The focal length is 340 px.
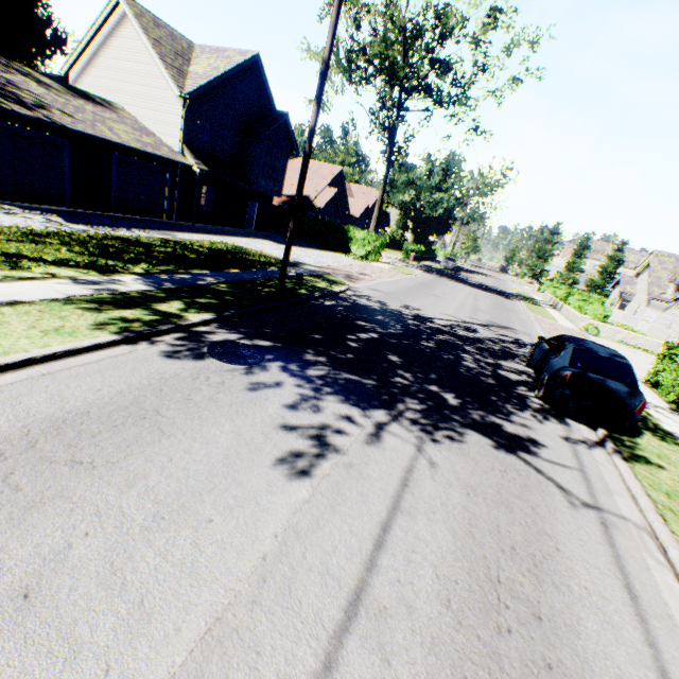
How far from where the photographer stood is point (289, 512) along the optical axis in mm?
3652

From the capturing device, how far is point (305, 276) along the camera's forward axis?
15.5 m

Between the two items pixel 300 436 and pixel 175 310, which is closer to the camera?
pixel 300 436

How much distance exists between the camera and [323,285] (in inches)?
572

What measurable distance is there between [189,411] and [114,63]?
1052 inches

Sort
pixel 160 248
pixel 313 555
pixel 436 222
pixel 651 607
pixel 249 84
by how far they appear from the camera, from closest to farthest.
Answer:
pixel 313 555 < pixel 651 607 < pixel 160 248 < pixel 249 84 < pixel 436 222

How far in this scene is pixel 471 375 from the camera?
9234 millimetres

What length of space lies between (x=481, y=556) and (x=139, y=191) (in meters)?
22.7

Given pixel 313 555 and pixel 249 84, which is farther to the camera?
pixel 249 84

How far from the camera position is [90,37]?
2058 centimetres

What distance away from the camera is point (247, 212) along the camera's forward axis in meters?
27.4

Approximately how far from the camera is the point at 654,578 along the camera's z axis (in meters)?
4.16

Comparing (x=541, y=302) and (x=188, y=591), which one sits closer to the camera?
(x=188, y=591)

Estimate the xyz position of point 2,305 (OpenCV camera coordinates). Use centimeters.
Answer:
(-593, -61, 598)

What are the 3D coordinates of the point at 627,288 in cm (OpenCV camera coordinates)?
(3640, -650, 4291)

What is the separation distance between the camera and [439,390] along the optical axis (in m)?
7.69

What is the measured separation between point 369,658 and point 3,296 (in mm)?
8112

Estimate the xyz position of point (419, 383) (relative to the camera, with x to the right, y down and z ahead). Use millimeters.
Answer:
(1837, 1010, 7785)

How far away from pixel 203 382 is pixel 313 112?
26.7 feet

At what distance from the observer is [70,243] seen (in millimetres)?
10797

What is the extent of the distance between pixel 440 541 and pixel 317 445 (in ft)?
6.32

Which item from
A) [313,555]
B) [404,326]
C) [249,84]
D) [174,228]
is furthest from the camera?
[249,84]

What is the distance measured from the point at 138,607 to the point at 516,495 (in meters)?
4.72
